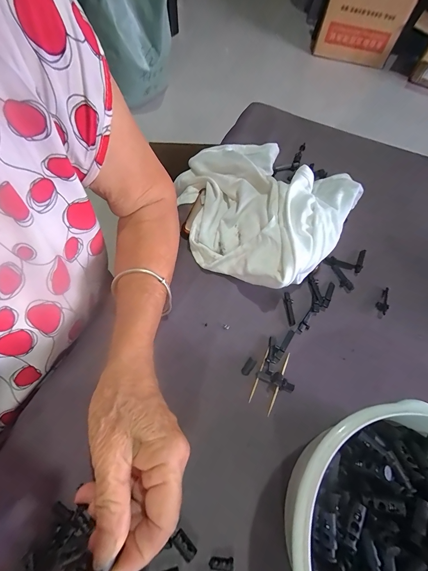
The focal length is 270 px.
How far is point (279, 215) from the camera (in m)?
0.30
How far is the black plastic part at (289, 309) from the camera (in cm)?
29.2
